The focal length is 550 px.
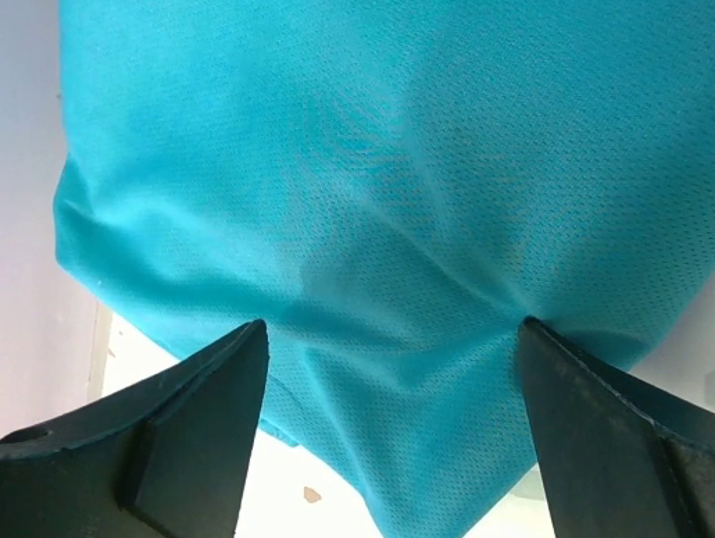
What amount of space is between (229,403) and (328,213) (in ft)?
0.20

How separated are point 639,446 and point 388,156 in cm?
9.3

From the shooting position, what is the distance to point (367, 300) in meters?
0.16

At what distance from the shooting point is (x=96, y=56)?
19.1cm

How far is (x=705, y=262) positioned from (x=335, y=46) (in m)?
0.11

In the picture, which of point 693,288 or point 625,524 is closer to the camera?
point 625,524

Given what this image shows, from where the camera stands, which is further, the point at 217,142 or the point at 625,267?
the point at 217,142

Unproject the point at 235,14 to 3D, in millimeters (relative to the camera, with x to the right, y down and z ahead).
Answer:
(-35, -73, 159)

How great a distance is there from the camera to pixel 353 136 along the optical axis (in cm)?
14.8

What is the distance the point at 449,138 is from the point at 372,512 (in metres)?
0.12

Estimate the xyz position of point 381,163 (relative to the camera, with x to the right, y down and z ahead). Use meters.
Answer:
(0.006, -0.028, 0.145)

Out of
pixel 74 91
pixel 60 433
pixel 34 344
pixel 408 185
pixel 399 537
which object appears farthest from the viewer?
pixel 34 344

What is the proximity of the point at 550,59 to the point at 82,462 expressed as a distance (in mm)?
120

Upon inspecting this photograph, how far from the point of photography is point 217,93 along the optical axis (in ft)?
0.56

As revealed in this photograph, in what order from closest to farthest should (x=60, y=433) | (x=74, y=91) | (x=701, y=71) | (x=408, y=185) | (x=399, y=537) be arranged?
(x=60, y=433)
(x=701, y=71)
(x=408, y=185)
(x=399, y=537)
(x=74, y=91)

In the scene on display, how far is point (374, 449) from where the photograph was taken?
0.17 meters

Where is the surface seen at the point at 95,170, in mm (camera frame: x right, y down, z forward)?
(-95, -36, 205)

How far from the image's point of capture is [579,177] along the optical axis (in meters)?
0.12

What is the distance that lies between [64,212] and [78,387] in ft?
0.50

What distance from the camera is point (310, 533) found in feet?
0.79

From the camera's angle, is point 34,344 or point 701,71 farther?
point 34,344

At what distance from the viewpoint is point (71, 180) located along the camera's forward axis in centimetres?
21.6

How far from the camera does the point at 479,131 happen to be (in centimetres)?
13.4
